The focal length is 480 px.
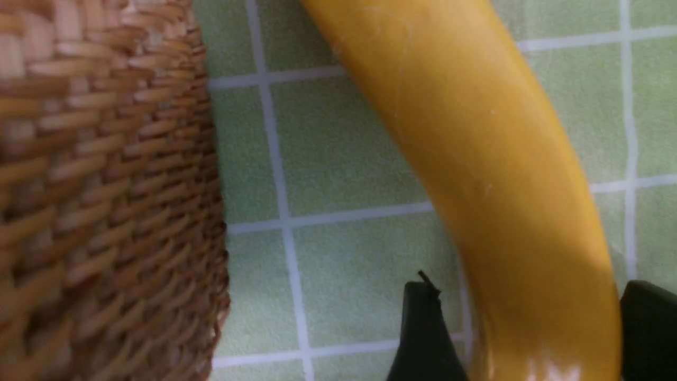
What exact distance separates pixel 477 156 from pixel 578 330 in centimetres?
4.7

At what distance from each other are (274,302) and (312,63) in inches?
2.64

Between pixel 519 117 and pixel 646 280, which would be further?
pixel 646 280

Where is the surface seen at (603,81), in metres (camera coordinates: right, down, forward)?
(0.070, -0.031, 0.128)

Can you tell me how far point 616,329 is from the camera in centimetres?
10.9

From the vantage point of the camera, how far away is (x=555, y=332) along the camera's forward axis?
110mm

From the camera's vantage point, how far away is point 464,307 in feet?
0.452

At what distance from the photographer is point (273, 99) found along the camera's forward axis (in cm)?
12.9

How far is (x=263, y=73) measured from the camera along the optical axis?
5.06 inches

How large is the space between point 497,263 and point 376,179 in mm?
41

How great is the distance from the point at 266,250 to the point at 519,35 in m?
0.089

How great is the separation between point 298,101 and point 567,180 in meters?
0.070

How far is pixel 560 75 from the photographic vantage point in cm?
13.0

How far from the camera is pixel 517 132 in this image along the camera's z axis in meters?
0.100

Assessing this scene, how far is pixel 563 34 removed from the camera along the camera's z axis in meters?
0.127

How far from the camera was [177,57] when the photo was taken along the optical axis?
109 mm

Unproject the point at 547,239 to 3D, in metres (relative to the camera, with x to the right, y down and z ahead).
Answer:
(0.044, 0.009, 0.104)

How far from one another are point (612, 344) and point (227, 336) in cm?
9.8

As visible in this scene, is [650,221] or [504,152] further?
[650,221]

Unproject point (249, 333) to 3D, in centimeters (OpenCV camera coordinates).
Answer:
(-2.6, 3.9, 13.6)
